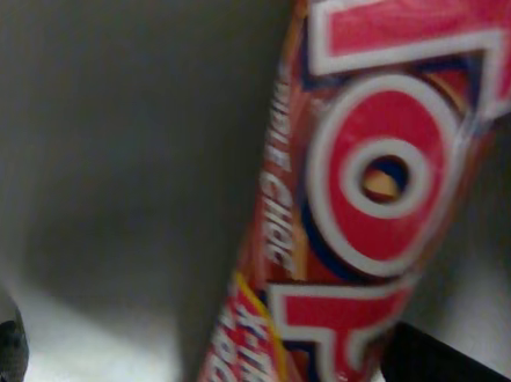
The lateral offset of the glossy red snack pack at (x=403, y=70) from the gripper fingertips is 3.4 cm to the right.
